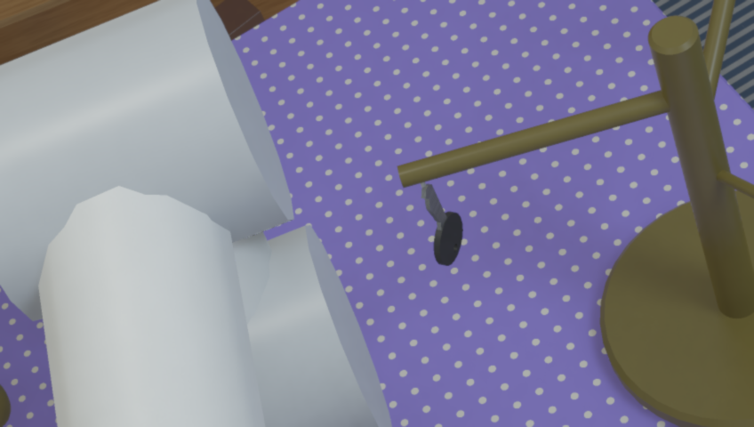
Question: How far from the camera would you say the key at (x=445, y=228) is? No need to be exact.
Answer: 882 mm

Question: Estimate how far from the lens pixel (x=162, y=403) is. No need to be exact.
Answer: 678 mm

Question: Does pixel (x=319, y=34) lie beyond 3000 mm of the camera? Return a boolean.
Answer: false

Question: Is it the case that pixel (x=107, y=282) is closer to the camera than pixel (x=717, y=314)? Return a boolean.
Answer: true

